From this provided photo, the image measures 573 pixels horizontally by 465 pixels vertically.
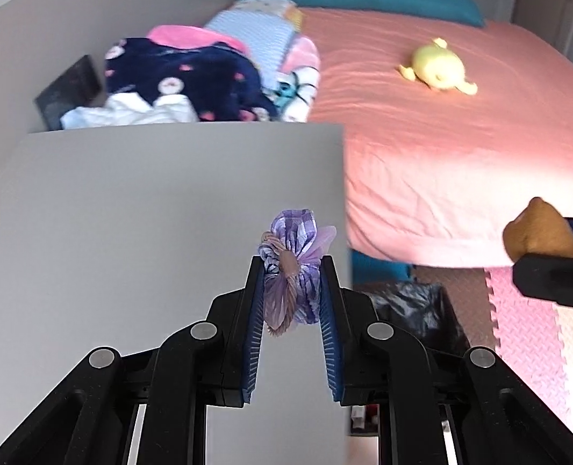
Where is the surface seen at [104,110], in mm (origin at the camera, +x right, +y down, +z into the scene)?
(-329, -210, 499)

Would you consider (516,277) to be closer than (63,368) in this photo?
Yes

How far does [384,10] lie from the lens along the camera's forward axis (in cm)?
142.1

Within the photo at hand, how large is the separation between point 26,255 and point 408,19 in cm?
181.8

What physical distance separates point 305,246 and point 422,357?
0.186ft

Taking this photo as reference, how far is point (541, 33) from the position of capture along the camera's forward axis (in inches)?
73.49

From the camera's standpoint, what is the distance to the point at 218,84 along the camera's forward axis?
0.503m

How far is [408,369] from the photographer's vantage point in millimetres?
65

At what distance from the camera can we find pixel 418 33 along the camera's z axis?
124.8cm

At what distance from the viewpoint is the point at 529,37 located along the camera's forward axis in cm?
136.0

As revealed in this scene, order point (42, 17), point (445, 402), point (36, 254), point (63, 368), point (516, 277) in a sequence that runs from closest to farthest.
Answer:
point (445, 402)
point (516, 277)
point (63, 368)
point (36, 254)
point (42, 17)

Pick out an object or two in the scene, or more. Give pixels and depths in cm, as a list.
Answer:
- yellow plush toy (438, 70): 86.3 cm
- salmon sheet (478, 131): 78.7 cm
- brown toy (540, 231): 10.5 cm
- purple checked hair bow (293, 266): 10.8 cm
- black trash bag (414, 309): 78.6 cm

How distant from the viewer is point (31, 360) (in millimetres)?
199

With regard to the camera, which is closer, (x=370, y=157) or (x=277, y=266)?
(x=277, y=266)

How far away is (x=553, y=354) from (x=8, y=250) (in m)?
1.369

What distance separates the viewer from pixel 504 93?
91.4 cm

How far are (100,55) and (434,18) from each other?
168.2 cm

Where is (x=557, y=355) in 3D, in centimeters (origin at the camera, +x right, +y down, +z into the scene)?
(90.4, 45.3, 78.8)
